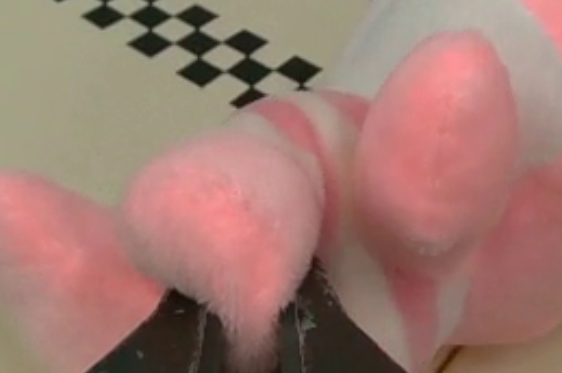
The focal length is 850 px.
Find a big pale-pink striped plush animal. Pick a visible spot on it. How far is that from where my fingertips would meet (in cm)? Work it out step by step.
Where the fingertips would meet: at (258, 259), depth ≈ 14.9 cm
Big pale-pink striped plush animal: at (556, 92), depth ≈ 15.4 cm
Ahead = object depth - fingertip depth = 15.4 - 14.9 = 0.5 cm
Right of the fingertips ≈ 5.4 cm
Down from the fingertips ≈ -3.0 cm
Straight-line distance = √(ahead² + right² + down²) = √(0.5² + 5.4² + (-3.0)²) = 6.2 cm
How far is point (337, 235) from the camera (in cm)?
14.2
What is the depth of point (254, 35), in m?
0.314
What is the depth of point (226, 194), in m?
0.114
